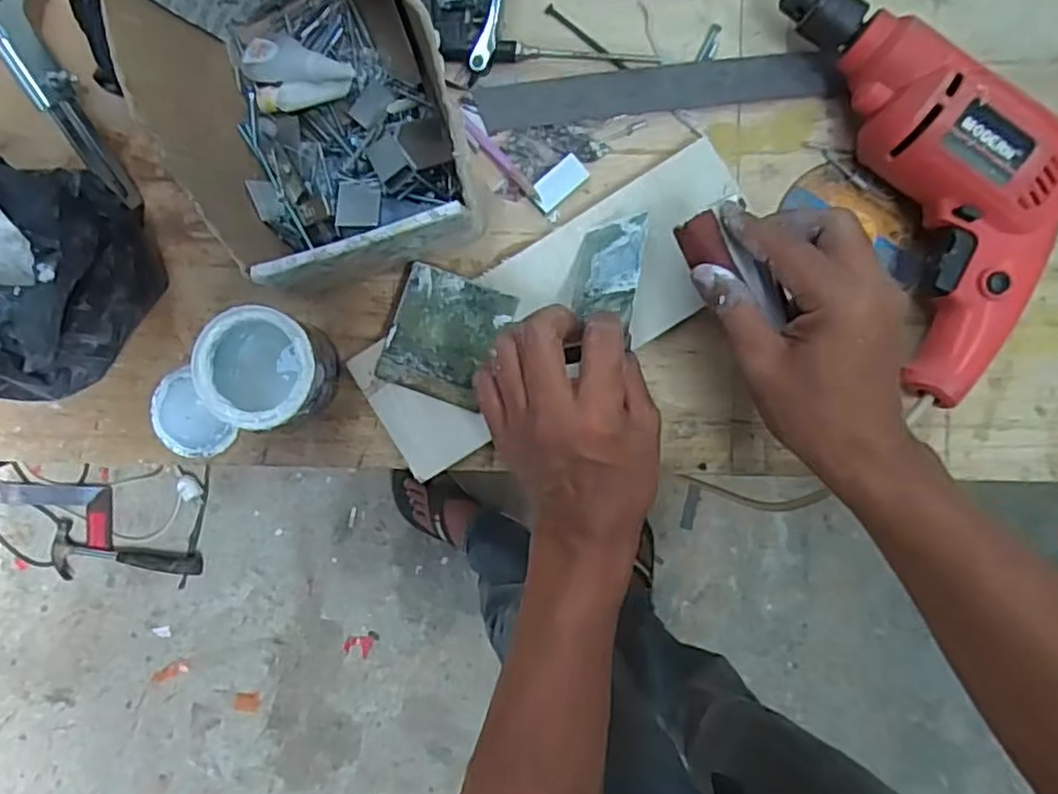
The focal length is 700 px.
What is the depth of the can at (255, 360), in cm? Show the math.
Edge pixels: (188, 365), (339, 365)
Actual size ≈ 9.5 cm
Size in the image = 339 − 188 = 151 px
Distance = focal length × actual size ÷ size in the image = 700 × 9.5 ÷ 151 = 44.0 cm
